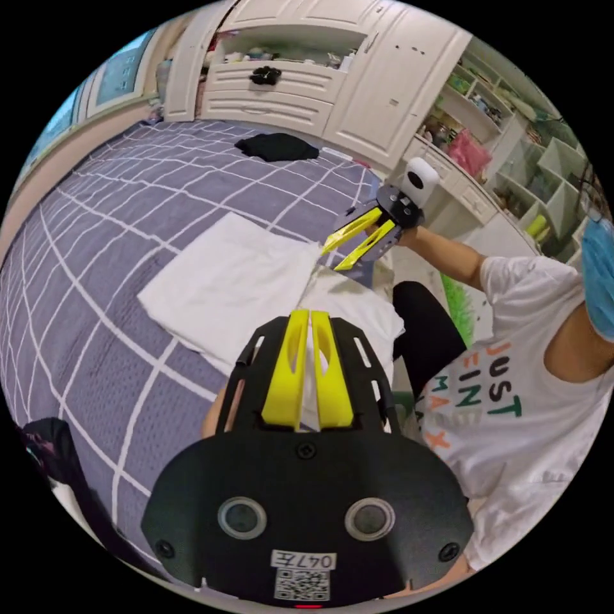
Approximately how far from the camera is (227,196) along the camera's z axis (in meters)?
0.47

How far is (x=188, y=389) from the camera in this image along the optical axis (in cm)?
22.8

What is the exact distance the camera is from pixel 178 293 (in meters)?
0.27

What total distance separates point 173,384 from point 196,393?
41mm

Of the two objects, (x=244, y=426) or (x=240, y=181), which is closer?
(x=244, y=426)

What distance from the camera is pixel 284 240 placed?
1.443ft

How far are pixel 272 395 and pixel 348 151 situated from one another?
4.873 ft

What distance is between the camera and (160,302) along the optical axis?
25.3 centimetres

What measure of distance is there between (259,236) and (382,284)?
1.193ft

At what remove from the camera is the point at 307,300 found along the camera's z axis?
36.7 centimetres

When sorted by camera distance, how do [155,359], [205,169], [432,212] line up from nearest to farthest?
[155,359] < [205,169] < [432,212]

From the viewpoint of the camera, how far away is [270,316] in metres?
0.32

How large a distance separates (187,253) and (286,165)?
0.70 meters

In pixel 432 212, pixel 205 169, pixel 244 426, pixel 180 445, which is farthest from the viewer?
pixel 432 212

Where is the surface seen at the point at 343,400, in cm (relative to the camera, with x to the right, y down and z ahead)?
(1.4, 3.6, 6.8)

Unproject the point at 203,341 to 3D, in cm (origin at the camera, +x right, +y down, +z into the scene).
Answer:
(-16.9, 4.8, 25.9)

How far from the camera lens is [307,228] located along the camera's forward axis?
0.50m

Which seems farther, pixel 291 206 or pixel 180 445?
pixel 291 206

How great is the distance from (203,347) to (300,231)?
0.39 metres

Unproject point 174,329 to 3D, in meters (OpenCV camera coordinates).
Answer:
(-0.222, 0.030, 0.250)

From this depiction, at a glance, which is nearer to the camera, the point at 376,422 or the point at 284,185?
the point at 376,422

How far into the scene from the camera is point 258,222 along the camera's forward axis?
1.501 feet

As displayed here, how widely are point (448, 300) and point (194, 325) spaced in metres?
1.81
